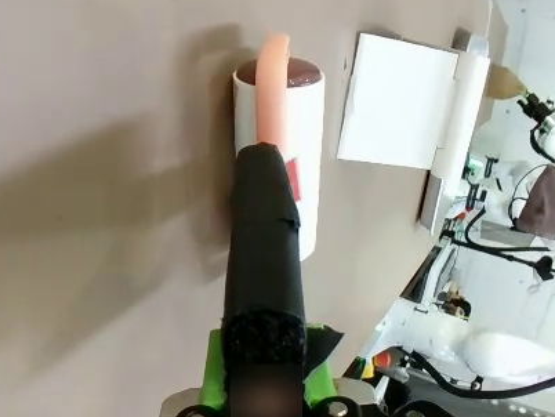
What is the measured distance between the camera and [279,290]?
122 millimetres

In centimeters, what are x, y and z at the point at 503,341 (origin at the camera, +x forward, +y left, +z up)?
(103.9, -52.0, -30.2)

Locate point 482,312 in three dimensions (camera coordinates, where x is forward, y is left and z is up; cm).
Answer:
(408.1, -181.0, -90.6)

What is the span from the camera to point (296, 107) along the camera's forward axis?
0.734 ft

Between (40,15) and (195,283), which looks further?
(195,283)

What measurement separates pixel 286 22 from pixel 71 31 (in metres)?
0.148

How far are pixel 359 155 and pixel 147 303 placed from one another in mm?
235

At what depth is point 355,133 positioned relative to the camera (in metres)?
0.396

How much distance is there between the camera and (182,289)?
25.4cm

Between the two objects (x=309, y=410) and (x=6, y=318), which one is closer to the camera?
(x=309, y=410)

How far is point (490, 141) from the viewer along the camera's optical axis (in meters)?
3.742

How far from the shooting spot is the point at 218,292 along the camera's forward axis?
0.951ft

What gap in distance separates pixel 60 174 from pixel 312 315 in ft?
1.124

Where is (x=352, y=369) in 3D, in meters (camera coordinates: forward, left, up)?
(1.010, -0.160, -0.340)

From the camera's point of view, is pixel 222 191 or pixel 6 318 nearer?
pixel 6 318

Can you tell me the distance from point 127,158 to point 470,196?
2.259 meters

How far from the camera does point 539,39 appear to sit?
346.3cm

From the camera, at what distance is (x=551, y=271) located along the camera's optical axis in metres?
2.424

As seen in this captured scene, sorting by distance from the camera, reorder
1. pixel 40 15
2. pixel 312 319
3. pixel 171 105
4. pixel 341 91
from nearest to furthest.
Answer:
pixel 40 15 → pixel 171 105 → pixel 341 91 → pixel 312 319

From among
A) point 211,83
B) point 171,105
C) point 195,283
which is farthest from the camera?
point 195,283

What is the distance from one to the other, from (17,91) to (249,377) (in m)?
0.109

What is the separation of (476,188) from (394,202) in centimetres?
177.3

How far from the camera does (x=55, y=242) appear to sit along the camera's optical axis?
17.0 centimetres
